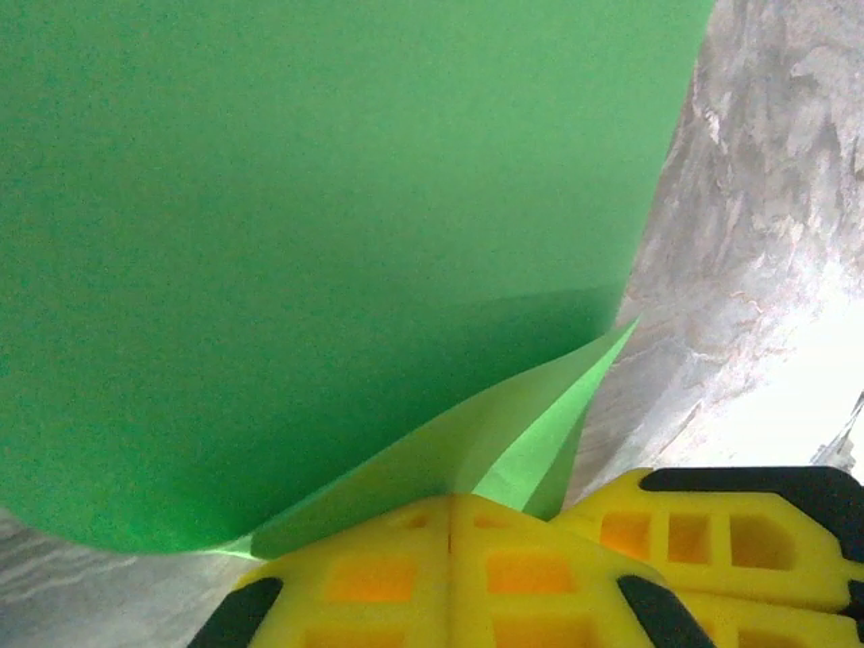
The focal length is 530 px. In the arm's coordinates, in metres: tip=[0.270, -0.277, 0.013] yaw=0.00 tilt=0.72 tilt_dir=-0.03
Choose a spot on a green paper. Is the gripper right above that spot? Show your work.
Green paper: pixel (448, 455)
Spot straight below the gripper: (441, 520)
Offset right in the picture ≈ 0.000 m
Offset up in the picture ≈ 0.016 m
Picture right, in the arm's axes = (cos(yaw), sin(yaw)) = (cos(0.00), sin(0.00)) = (1.000, 0.000)
Picture up, in the arm's axes = (-sin(yaw), cos(yaw)) = (0.000, 1.000)
Move = offset right × picture right + offset up × picture up = 0.000 × (1.000, 0.000) + 0.016 × (0.000, 1.000) = (0.000, 0.016) m
Target = tip + move = (0.270, -0.277) + (0.000, 0.016) = (0.270, -0.261) m
Length of the move = √(0.000² + 0.016²) = 0.016 m
Lined up (within 0.02 m)? 0.016 < 0.02, so yes
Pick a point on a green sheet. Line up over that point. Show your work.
Green sheet: pixel (299, 223)
Spot straight below the gripper: (441, 520)
Offset right in the picture ≈ -0.021 m
Offset up in the picture ≈ 0.058 m
Picture right, in the arm's axes = (cos(yaw), sin(yaw)) = (cos(0.00), sin(0.00)) = (1.000, 0.000)
Picture up, in the arm's axes = (-sin(yaw), cos(yaw)) = (0.000, 1.000)
Move = offset right × picture right + offset up × picture up = -0.021 × (1.000, 0.000) + 0.058 × (0.000, 1.000) = (-0.021, 0.058) m
Target = tip + move = (0.270, -0.277) + (-0.021, 0.058) = (0.249, -0.219) m
Length of the move = √((-0.021)² + 0.058²) = 0.062 m
Lined up before the move (within 0.02 m)? 0.062 ≥ 0.02, so no
